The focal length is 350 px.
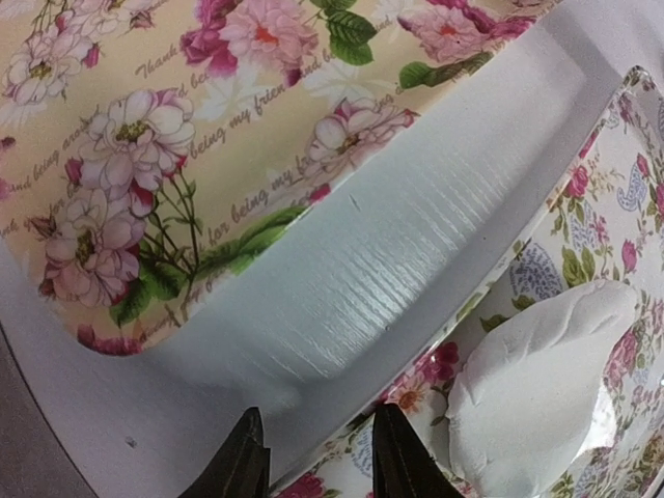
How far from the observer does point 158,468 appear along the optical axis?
9.5cm

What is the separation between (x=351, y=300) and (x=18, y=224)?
0.365ft

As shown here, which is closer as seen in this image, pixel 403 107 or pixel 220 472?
pixel 220 472

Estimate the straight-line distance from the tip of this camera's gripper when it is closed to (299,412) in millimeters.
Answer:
13

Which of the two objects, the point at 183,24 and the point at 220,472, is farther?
the point at 183,24

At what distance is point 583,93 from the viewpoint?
5.04 inches

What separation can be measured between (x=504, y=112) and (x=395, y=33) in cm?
5.2

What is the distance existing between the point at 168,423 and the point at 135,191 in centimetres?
7.5

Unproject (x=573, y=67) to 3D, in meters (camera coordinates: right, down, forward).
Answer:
(0.122, -0.085, 0.128)

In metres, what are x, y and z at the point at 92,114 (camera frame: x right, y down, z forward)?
(-0.076, -0.042, 0.094)

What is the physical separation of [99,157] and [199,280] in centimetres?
5.3

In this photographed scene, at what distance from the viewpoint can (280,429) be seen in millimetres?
103

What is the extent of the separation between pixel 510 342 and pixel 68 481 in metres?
0.169

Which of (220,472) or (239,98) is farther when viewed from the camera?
(239,98)

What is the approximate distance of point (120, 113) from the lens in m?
0.096

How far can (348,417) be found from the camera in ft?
0.346

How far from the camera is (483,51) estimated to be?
10.4cm

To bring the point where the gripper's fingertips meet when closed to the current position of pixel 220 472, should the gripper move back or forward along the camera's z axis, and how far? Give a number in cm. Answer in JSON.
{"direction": "back", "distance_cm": 3.3}

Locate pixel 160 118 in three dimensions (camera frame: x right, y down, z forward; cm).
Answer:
(-5.1, -3.9, 9.8)

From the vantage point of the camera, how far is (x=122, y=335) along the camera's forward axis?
8.4 centimetres

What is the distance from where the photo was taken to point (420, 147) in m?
0.113

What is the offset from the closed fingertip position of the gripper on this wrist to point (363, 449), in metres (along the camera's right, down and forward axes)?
(0.013, 0.019, 0.012)

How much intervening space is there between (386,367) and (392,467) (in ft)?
0.133

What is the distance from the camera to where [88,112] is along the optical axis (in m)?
0.093

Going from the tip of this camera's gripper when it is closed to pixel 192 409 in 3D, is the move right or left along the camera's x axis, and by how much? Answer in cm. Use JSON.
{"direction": "left", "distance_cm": 4.2}
